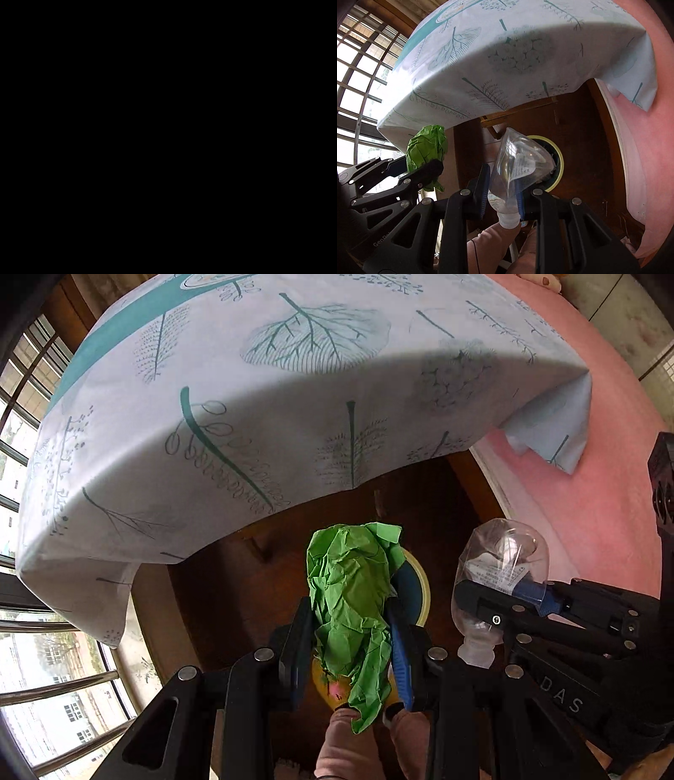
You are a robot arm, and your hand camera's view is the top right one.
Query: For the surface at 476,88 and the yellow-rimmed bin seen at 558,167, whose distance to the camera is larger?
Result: The yellow-rimmed bin seen at 558,167
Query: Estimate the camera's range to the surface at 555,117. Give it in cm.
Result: 70.7 centimetres
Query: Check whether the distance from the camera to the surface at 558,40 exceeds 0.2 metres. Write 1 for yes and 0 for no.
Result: 0
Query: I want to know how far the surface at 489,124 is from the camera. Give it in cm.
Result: 72.1 centimetres
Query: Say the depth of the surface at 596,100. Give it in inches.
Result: 19.3 inches
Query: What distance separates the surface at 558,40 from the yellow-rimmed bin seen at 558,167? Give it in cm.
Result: 47.4 centimetres
